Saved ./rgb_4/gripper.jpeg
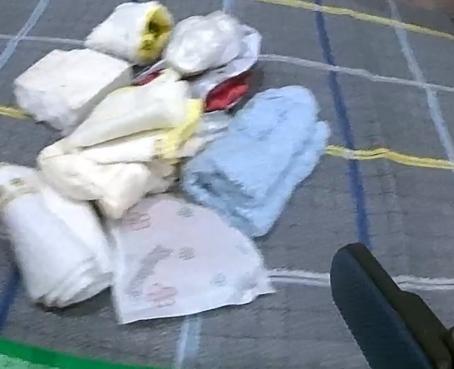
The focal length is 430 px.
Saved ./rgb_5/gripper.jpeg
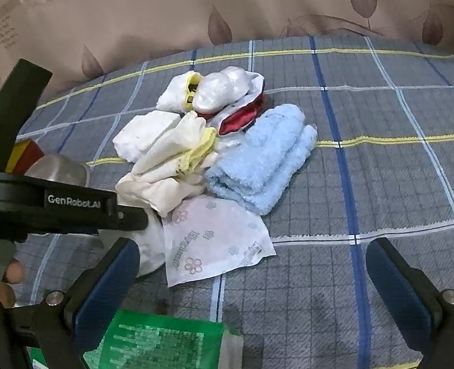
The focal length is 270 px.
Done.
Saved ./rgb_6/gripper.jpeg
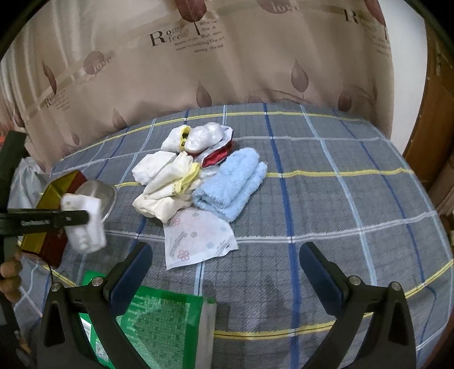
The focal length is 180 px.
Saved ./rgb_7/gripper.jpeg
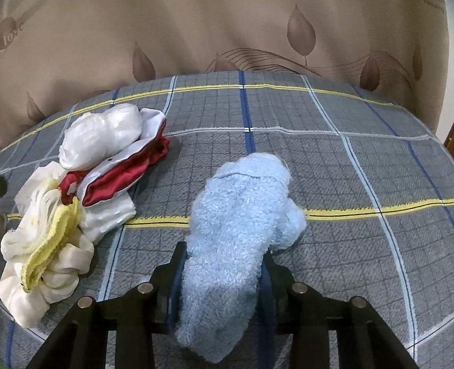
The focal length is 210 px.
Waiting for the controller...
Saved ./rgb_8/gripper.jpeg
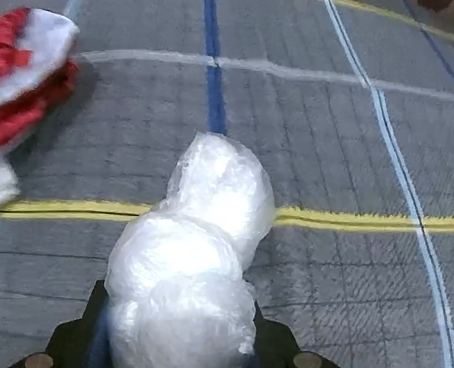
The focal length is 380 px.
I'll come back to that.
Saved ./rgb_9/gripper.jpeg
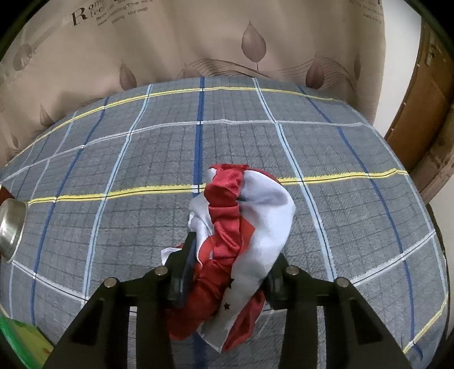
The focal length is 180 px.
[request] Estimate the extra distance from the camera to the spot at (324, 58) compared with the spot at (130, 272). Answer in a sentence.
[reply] It's 14.9 cm farther away.
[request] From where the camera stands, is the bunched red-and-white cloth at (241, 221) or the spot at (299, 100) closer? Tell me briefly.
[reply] the bunched red-and-white cloth at (241, 221)
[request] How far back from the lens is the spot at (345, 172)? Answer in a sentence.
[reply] That's 16.8 cm.
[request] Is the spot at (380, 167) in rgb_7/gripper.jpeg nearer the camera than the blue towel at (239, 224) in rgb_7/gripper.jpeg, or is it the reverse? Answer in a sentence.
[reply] The blue towel at (239, 224) in rgb_7/gripper.jpeg is the nearer one.
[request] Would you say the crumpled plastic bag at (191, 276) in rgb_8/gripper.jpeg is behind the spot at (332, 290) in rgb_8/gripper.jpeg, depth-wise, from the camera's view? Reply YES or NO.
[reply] NO
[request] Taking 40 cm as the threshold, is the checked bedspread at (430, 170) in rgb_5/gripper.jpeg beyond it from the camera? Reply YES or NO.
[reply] NO
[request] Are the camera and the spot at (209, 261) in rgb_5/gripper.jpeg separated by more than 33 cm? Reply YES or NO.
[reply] NO
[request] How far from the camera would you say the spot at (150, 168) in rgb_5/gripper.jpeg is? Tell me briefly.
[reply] Roughly 23.5 cm.
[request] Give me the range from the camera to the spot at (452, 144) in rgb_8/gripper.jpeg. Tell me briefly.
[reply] Roughly 21.1 cm.
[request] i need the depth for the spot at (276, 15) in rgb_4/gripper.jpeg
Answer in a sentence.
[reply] It's roughly 43.0 cm from the lens.
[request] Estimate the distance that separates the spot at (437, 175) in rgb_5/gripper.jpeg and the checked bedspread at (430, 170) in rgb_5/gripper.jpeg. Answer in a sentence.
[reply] It's about 1.0 cm.
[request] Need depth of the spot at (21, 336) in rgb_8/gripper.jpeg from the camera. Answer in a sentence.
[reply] The spot at (21, 336) in rgb_8/gripper.jpeg sits about 11.3 cm away.
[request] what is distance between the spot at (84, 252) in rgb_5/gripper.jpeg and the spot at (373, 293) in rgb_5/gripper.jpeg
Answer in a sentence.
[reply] I get 26.1 cm.
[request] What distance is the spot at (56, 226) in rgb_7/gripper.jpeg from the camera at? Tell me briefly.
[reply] Estimated at 8.9 cm.
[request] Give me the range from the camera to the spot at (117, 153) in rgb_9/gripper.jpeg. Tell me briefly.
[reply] About 19.3 cm from the camera.
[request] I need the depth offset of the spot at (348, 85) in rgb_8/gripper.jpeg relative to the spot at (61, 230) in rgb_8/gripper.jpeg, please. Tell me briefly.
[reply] 8.5 cm behind.
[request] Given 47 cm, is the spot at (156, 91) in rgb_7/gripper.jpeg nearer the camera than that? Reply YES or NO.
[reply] YES
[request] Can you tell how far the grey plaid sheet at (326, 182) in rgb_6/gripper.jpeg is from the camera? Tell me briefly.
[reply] Looks like 24.2 cm.
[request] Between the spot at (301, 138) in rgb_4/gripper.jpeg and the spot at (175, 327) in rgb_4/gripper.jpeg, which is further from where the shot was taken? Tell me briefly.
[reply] Probably the spot at (301, 138) in rgb_4/gripper.jpeg.
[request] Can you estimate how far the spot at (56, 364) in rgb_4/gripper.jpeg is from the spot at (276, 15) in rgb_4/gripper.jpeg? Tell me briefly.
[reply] Somewhere around 39.8 cm.
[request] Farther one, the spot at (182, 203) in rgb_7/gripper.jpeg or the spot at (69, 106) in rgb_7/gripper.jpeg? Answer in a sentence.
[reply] I'd go with the spot at (69, 106) in rgb_7/gripper.jpeg.
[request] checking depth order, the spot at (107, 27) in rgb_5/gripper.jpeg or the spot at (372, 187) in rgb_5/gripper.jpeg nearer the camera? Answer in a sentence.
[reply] The spot at (372, 187) in rgb_5/gripper.jpeg is nearer the lens.
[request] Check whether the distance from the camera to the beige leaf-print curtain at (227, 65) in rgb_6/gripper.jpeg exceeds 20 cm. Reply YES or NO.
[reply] YES
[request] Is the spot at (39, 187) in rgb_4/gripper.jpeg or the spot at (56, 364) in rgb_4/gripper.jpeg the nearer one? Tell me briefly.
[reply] Should be the spot at (56, 364) in rgb_4/gripper.jpeg.
